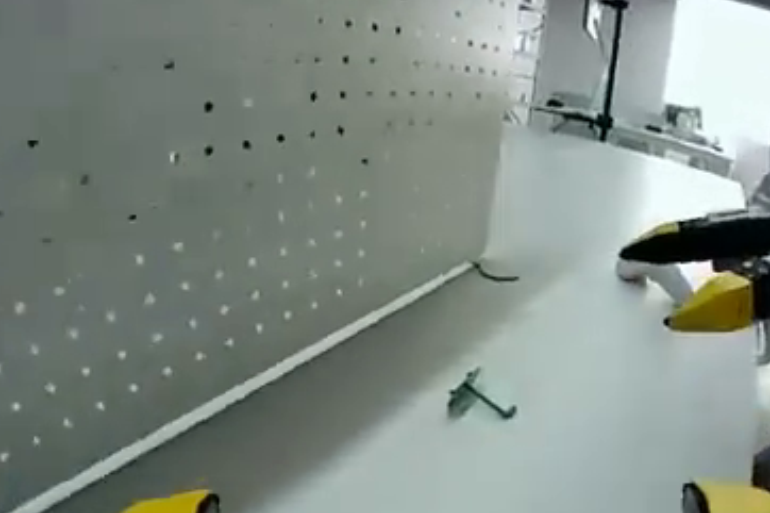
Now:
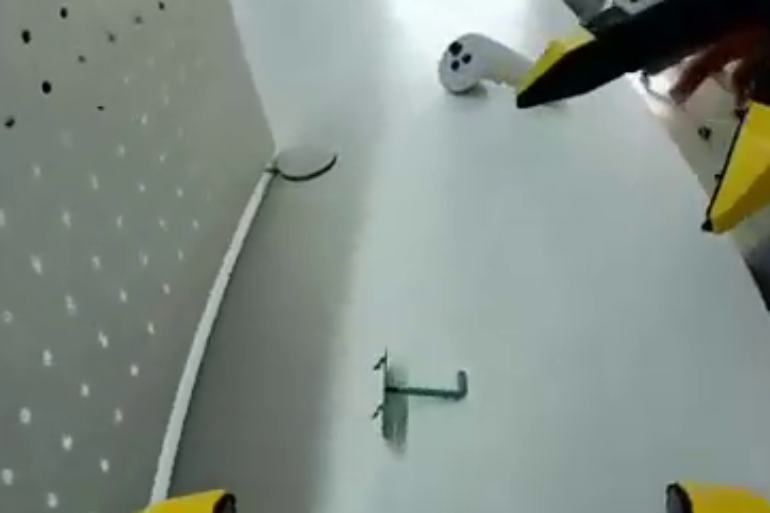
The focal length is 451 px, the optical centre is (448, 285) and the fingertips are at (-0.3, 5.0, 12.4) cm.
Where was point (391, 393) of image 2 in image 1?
[468, 390]
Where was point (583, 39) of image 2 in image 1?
[671, 229]
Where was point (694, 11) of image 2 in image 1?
[755, 231]
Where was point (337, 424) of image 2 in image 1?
[421, 392]
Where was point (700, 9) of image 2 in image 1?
[760, 231]
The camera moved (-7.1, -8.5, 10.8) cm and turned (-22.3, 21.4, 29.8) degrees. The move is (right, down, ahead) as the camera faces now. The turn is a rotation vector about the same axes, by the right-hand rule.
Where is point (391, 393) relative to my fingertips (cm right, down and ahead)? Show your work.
Match in image 1: (468, 390)
Lens distortion: small
Corrected for the turn = (468, 390) rotated by (22.3, -21.4, -29.8) degrees = (306, 239)
Parallax in y = 239 − 393 = -154 px
Pixels from centre = 239 − 285 = -46 px
Depth = (focal length × move down − pixels from centre × move ahead) / parallax = (451 × (-8.5) − (-46) × 10.8) / (-154) = (-3833.5 − (-496.8)) / (-154) = -3336.7 / (-154) = 21.7 cm
Right of the camera = (x − centre x) × depth / focal length = (391 − 448) × 21.7 / 451 = -2.7 cm
Down from the camera = (y − centre y) × depth / focal length = (393 − 285) × 21.7 / 451 = 5.2 cm
From the fingertips = (right, down, depth) − fingertips = (-2.7, 5.2, 21.7) − (-0.3, 5.0, 12.4) = (-2.4, 0.2, 9.3) cm
Between the fingers? no
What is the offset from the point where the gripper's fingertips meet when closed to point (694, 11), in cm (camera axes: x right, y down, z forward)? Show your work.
Match in image 1: (755, 231)
Lens distortion: large, but it mostly cancels out here
Corrected for the turn = (755, 231) rotated by (22.3, -21.4, -29.8) degrees = (477, -51)
Parallax in x = 477 − 694 = -217 px
Pixels from centre = 477 − 448 = 29 px
Depth = (focal length × move right − pixels from centre × move ahead) / parallax = (451 × (-7.1) − 29 × 10.8) / (-217) = (-3202.1 − 313.2) / (-217) = -3515.3 / (-217) = 16.2 cm
Right of the camera ≈ 11.8 cm
Down from the camera ≈ -13.1 cm
From the fingertips = (right, down, depth) − fingertips = (11.8, -13.1, 16.2) − (-0.3, 5.0, 12.4) = (12.1, -18.1, 3.8) cm
Between the fingers? no
